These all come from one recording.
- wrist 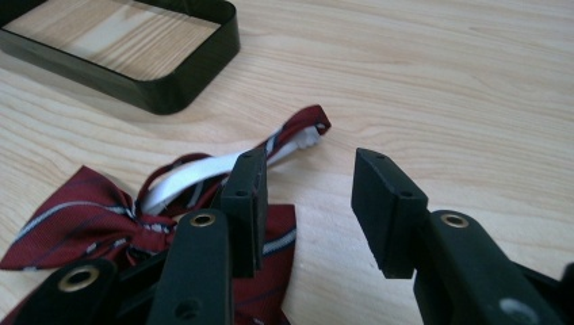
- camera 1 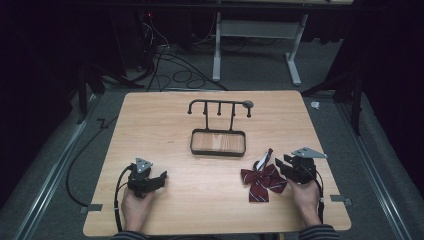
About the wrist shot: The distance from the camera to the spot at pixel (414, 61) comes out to 21.9cm.
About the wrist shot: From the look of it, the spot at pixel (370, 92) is 20.2cm from the camera.
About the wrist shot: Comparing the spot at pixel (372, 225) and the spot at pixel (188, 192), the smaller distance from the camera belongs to the spot at pixel (372, 225).
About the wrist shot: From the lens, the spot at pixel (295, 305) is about 13.1cm away.
